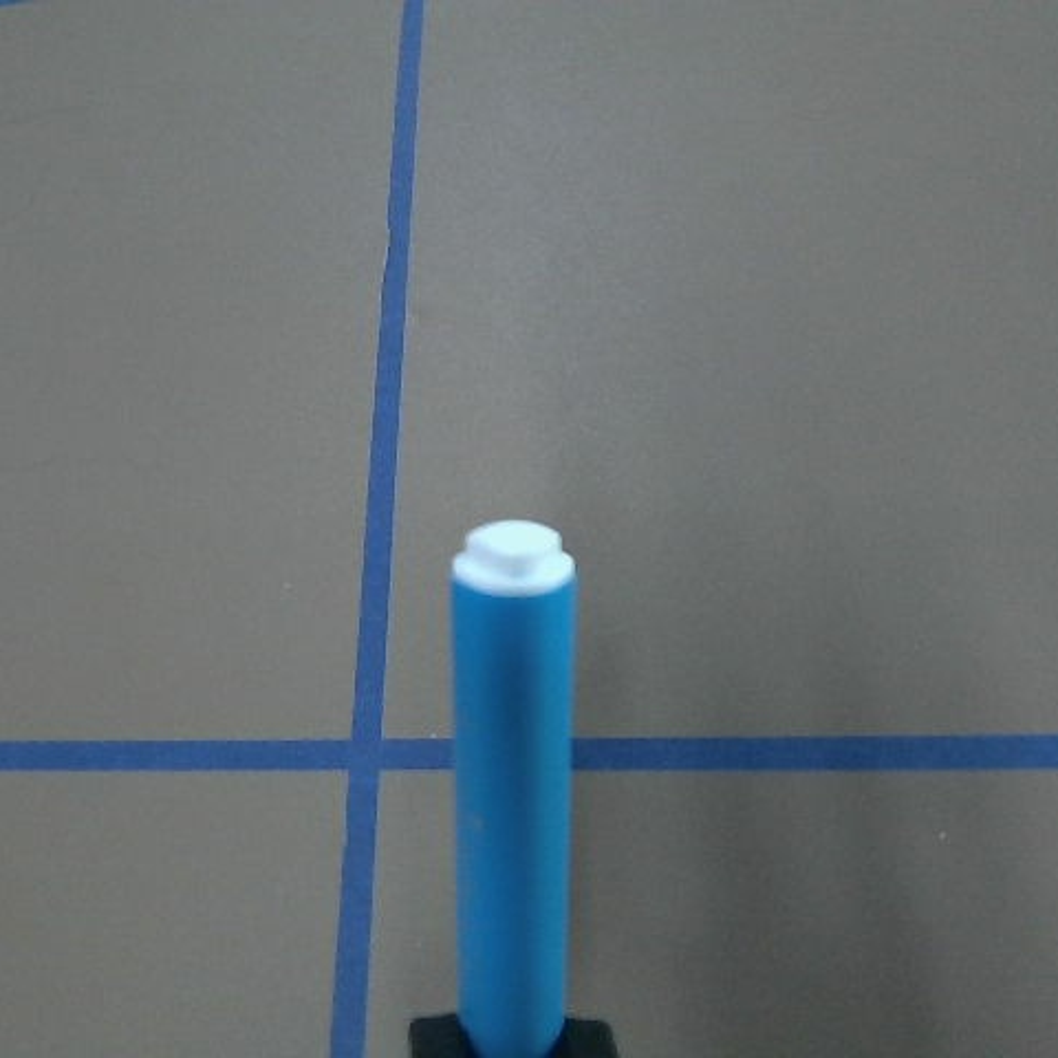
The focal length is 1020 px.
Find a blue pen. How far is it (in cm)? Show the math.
Pixel: (512, 574)
Endpoints: (457, 789), (569, 789)
Apparent span = 569 - 457 = 112 px
Physical span ~ 1.6 cm
Depth = focal length * physical span / apparent span = 1020 * 1.6 / 112 = 14.6 cm
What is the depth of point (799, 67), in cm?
41.8
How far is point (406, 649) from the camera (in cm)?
33.7
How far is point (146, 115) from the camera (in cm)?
47.5
